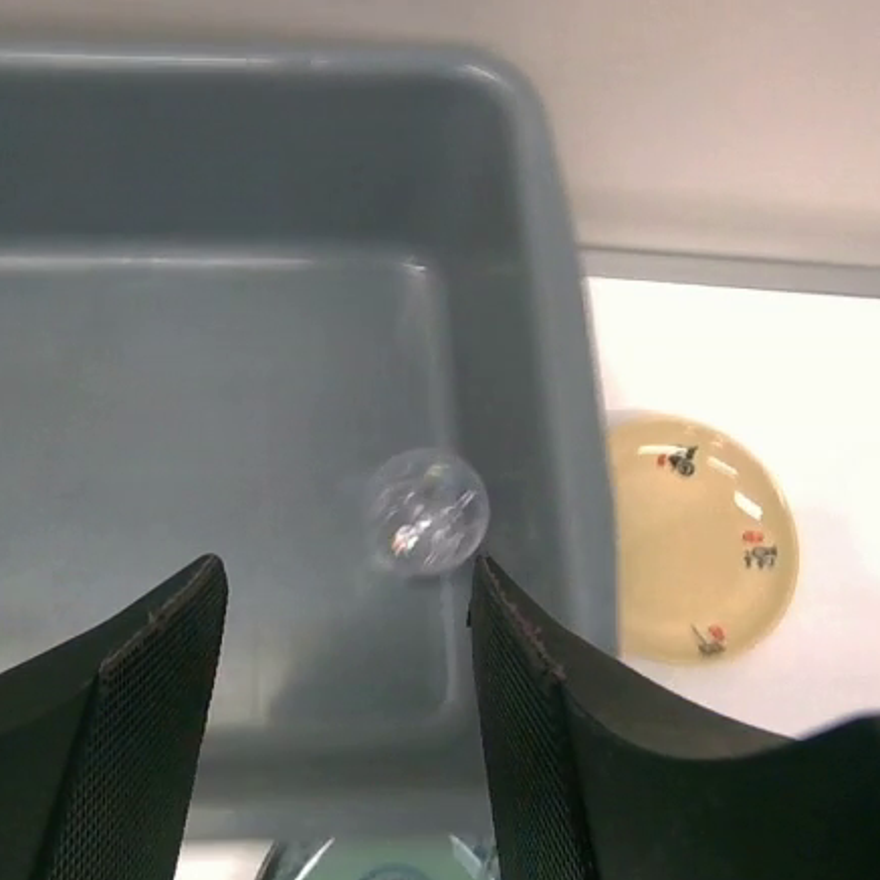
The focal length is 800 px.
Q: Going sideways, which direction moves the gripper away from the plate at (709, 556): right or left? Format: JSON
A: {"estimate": "left"}
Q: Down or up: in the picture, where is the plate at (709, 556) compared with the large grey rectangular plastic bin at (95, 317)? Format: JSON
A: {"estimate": "down"}
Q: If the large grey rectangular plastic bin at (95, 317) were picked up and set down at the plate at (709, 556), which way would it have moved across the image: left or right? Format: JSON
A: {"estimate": "right"}
